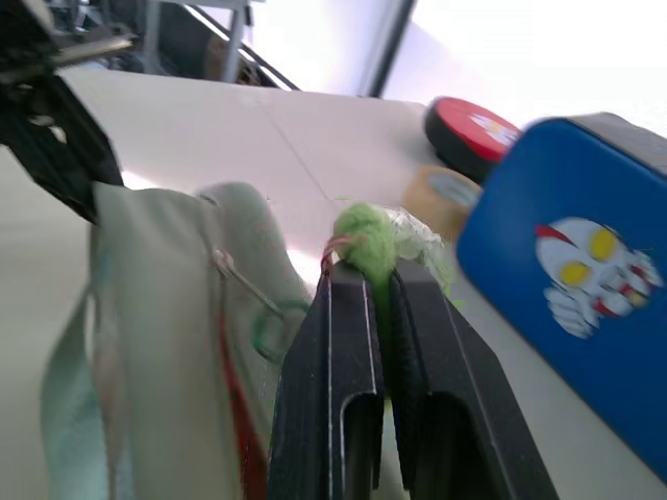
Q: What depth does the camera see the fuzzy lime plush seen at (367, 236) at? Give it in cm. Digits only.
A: 9.0
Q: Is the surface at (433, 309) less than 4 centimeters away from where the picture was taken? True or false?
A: False.
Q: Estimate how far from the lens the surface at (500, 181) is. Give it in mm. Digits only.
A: 375
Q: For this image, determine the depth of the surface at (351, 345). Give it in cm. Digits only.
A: 6.4
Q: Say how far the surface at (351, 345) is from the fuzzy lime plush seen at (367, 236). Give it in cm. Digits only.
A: 3.2
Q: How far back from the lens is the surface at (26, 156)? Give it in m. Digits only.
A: 0.170
